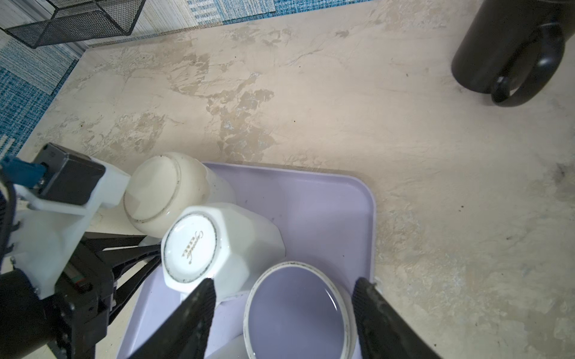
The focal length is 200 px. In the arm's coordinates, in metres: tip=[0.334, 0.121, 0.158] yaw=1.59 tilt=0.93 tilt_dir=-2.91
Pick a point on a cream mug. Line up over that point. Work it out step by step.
Cream mug: pixel (162, 192)
Going straight down, the gripper lands at: (303, 287)
Error right in the image: about -0.133 m
Error up in the image: about 0.077 m
Image right, in the arm's axes = (cos(yaw), sin(yaw)) = (cos(1.59), sin(1.59)) = (-0.019, 1.000)
Image up, in the arm's axes = (-sin(yaw), cos(yaw)) = (-1.000, -0.019)
Move = error right * image right + error up * image up = -0.133 * (-0.019, 1.000) + 0.077 * (-1.000, -0.019) = (-0.074, -0.134) m
Goal = tip + move = (0.334, 0.121) + (-0.074, -0.134) = (0.260, -0.013) m
Length of the move = sqrt((-0.074)^2 + (-0.134)^2) = 0.153 m
Lined up already (within 0.02 m)? 0.153 >= 0.02, so no
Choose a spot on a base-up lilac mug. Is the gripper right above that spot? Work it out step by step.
Base-up lilac mug: pixel (296, 313)
Going straight down, the gripper lands at: (303, 287)
Error right in the image: about -0.006 m
Error up in the image: about -0.015 m
Image right, in the arm's axes = (cos(yaw), sin(yaw)) = (cos(1.59), sin(1.59)) = (-0.019, 1.000)
Image up, in the arm's axes = (-sin(yaw), cos(yaw)) = (-1.000, -0.019)
Move = error right * image right + error up * image up = -0.006 * (-0.019, 1.000) + (-0.015) * (-1.000, -0.019) = (0.015, -0.006) m
Goal = tip + move = (0.334, 0.121) + (0.015, -0.006) = (0.349, 0.115) m
Length of the move = sqrt(0.015^2 + (-0.006)^2) = 0.016 m
Lined up (within 0.02 m)? 0.016 < 0.02, so yes
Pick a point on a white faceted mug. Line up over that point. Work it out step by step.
White faceted mug: pixel (218, 245)
Going straight down, the gripper lands at: (303, 287)
Error right in the image: about -0.055 m
Error up in the image: about 0.025 m
Image right, in the arm's axes = (cos(yaw), sin(yaw)) = (cos(1.59), sin(1.59)) = (-0.019, 1.000)
Image up, in the arm's axes = (-sin(yaw), cos(yaw)) = (-1.000, -0.019)
Move = error right * image right + error up * image up = -0.055 * (-0.019, 1.000) + 0.025 * (-1.000, -0.019) = (-0.024, -0.055) m
Goal = tip + move = (0.334, 0.121) + (-0.024, -0.055) = (0.310, 0.066) m
Length of the move = sqrt((-0.024)^2 + (-0.055)^2) = 0.060 m
Lined up already (within 0.02 m)? 0.060 >= 0.02, so no
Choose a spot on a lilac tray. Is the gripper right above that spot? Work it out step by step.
Lilac tray: pixel (326, 211)
Going straight down, the gripper lands at: (303, 287)
Error right in the image: about 0.016 m
Error up in the image: about 0.073 m
Image right, in the arm's axes = (cos(yaw), sin(yaw)) = (cos(1.59), sin(1.59)) = (-0.019, 1.000)
Image up, in the arm's axes = (-sin(yaw), cos(yaw)) = (-1.000, -0.019)
Move = error right * image right + error up * image up = 0.016 * (-0.019, 1.000) + 0.073 * (-1.000, -0.019) = (-0.073, 0.015) m
Goal = tip + move = (0.334, 0.121) + (-0.073, 0.015) = (0.261, 0.136) m
Length of the move = sqrt((-0.073)^2 + 0.015^2) = 0.075 m
Lined up (within 0.02 m)? 0.075 >= 0.02, so no
